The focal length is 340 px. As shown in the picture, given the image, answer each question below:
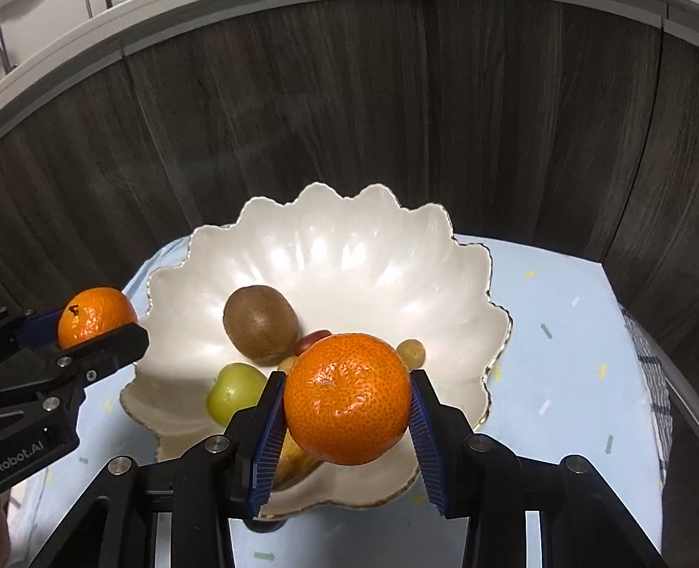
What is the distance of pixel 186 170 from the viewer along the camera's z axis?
437 mm

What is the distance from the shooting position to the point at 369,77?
1.495ft

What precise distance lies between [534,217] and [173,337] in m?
0.450

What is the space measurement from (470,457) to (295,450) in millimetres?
129

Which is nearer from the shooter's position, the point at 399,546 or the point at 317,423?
the point at 317,423

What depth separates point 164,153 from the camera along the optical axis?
40.5 centimetres

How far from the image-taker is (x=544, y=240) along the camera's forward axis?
1.323 feet

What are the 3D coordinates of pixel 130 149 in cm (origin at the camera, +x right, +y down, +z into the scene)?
(-30.6, -19.1, 37.5)

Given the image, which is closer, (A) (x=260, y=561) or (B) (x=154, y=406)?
(A) (x=260, y=561)

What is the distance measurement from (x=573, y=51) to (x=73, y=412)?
1.507 ft

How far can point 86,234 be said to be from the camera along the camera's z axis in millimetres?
412

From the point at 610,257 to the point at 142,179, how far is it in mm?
623

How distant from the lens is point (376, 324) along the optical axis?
0.283 meters

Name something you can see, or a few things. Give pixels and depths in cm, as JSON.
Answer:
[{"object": "kiwi", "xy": [261, 322], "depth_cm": 23.9}]

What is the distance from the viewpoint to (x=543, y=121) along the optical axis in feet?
1.054

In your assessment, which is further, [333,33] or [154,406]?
[333,33]

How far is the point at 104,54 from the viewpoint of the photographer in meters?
0.272

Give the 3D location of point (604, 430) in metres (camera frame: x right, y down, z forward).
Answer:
(0.191, 0.109, 0.182)
